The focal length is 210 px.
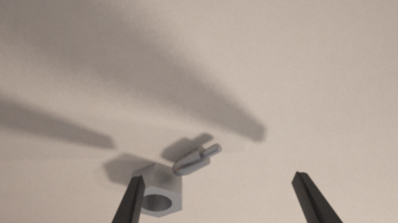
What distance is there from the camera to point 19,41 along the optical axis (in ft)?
0.279

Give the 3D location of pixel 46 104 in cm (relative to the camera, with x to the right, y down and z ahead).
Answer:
(-7.5, -0.4, 10.4)

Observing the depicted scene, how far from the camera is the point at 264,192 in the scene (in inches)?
6.31

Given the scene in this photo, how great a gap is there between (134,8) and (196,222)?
0.174 m

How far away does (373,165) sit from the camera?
0.476ft

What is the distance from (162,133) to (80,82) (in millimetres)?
48

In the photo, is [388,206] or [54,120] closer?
[54,120]

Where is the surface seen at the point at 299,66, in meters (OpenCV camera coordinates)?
(0.045, -0.021, 0.097)

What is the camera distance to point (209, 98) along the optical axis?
0.348 ft

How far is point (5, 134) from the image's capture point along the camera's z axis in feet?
0.379

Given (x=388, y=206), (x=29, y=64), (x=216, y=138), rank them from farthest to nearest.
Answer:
(x=388, y=206)
(x=216, y=138)
(x=29, y=64)

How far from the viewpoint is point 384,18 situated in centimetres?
8.5

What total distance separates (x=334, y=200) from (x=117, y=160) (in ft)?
0.549

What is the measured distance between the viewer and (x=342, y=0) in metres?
0.081

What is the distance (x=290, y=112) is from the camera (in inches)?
4.47

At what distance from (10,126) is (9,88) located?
0.027m
